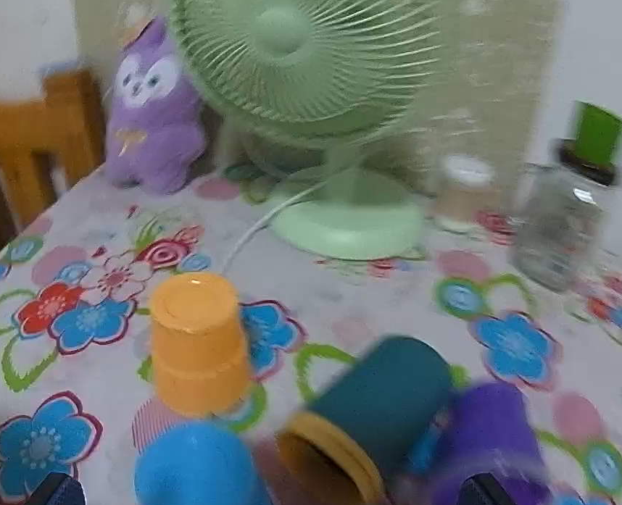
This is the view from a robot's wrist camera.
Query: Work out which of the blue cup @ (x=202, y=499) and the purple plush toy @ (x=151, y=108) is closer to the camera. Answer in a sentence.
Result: Checking the blue cup @ (x=202, y=499) against the purple plush toy @ (x=151, y=108), the one with less depth is the blue cup.
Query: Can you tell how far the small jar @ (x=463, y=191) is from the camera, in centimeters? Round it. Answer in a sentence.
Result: The camera sees the small jar @ (x=463, y=191) at a depth of 46 centimetres.
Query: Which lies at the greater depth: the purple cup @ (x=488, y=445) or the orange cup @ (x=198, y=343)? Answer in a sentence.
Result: Comparing the orange cup @ (x=198, y=343) and the purple cup @ (x=488, y=445), the more distant object is the orange cup.
